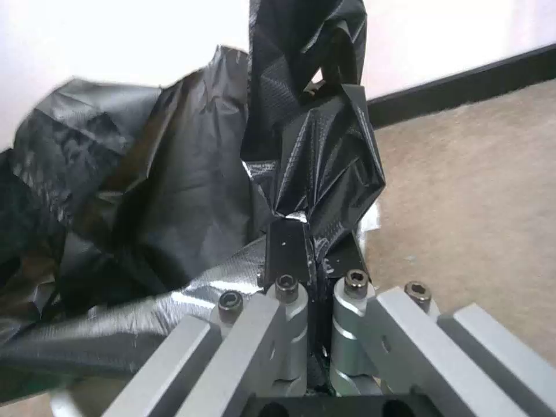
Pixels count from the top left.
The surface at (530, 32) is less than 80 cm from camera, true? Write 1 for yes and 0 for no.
1
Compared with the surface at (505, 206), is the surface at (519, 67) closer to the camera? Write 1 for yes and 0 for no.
0
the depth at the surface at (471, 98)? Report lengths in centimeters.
Approx. 47.7 cm.
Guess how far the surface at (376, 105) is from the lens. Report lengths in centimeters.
Approx. 50.6 cm.
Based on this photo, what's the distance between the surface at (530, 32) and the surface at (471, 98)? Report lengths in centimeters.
Approx. 9.5 cm.
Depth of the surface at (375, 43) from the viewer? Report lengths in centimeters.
Approx. 44.5 cm.
